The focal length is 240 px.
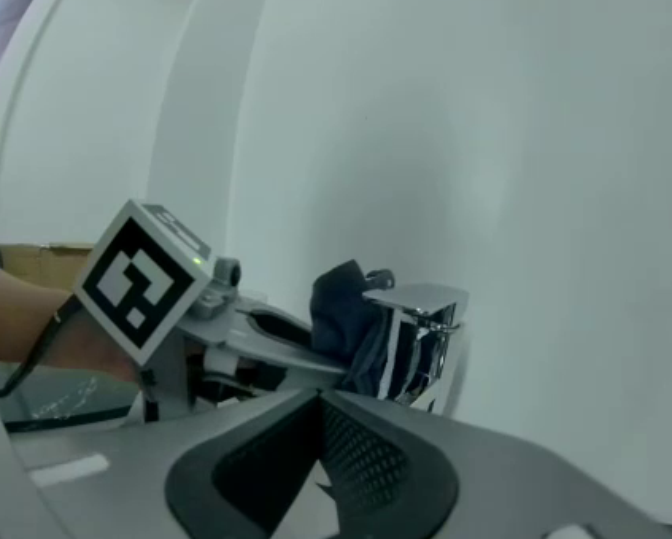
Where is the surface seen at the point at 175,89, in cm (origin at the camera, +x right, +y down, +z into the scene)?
(-36.8, -42.6, 41.5)

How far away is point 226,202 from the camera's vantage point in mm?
556

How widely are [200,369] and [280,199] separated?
1.143 ft

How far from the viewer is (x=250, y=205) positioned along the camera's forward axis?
490 mm

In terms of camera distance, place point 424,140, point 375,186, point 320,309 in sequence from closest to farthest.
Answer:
point 320,309 → point 424,140 → point 375,186

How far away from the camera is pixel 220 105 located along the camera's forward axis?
498 millimetres

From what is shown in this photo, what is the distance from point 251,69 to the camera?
515mm

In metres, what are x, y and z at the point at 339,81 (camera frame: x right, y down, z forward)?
(0.009, -0.299, 0.328)

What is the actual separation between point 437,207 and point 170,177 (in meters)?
0.541

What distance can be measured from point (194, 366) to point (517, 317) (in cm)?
25.9

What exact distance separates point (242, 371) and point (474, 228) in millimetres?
234

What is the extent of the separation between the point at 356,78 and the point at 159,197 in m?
0.461

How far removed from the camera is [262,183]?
1.506 feet

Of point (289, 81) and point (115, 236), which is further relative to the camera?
point (289, 81)

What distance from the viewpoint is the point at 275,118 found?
43.4 cm

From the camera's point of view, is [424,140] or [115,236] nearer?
[115,236]

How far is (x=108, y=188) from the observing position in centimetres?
55.0

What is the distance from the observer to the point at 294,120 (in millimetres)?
396

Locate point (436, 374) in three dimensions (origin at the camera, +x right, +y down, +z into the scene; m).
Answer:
(0.077, 0.079, 0.168)

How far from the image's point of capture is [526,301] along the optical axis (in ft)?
0.607

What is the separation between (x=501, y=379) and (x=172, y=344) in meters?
0.269

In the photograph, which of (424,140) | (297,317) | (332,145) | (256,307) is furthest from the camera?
(297,317)
